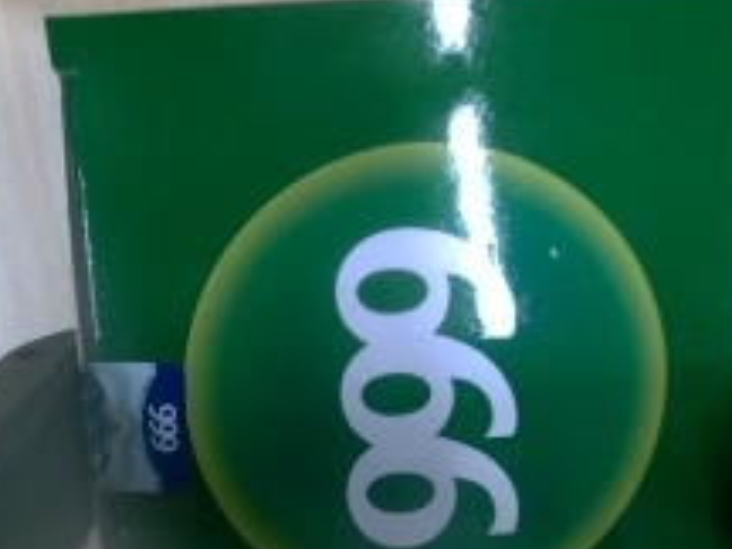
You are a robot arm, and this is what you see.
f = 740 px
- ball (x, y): ball not found
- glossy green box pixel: x=408, y=333
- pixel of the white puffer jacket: not in this picture
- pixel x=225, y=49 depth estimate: 7.4 cm
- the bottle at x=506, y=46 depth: not in frame
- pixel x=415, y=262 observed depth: 7.7 cm
